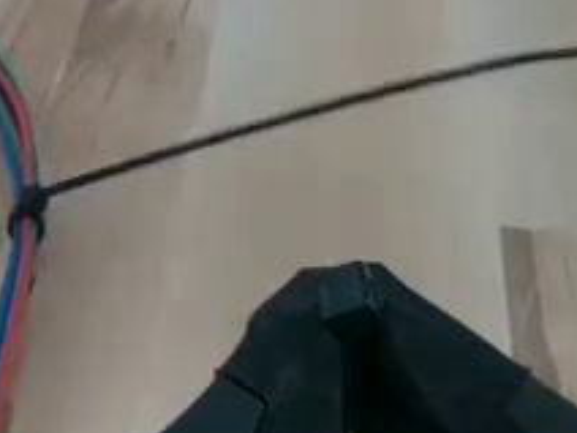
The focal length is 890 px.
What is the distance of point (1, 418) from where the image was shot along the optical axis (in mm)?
201

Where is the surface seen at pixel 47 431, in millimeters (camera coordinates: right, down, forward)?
(-54, 48, 201)

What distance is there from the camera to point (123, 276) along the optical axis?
8.97 inches

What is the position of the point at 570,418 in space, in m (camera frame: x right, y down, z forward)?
(0.021, 0.015, 0.069)

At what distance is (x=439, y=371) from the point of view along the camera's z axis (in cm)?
7.7

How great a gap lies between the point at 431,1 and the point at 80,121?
0.136 meters

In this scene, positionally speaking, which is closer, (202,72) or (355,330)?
(355,330)

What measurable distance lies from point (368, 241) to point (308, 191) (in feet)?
0.074

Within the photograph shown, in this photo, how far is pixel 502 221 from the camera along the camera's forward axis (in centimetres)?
25.6

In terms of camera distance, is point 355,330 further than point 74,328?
No

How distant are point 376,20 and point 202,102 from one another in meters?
0.075

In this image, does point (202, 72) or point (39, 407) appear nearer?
point (39, 407)

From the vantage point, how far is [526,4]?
32.1 cm

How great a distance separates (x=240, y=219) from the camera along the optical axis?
24.5 centimetres

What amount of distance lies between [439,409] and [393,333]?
15 mm

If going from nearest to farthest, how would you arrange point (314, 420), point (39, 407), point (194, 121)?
point (314, 420) → point (39, 407) → point (194, 121)

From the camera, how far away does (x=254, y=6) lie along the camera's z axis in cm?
30.1

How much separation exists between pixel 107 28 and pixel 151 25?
0.014 metres

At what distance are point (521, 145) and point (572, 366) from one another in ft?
0.247

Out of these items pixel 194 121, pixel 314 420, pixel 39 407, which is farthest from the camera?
pixel 194 121

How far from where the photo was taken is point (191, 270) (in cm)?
23.2

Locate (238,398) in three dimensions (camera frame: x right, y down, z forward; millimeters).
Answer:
(-4, 14, 70)

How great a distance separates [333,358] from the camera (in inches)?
3.08
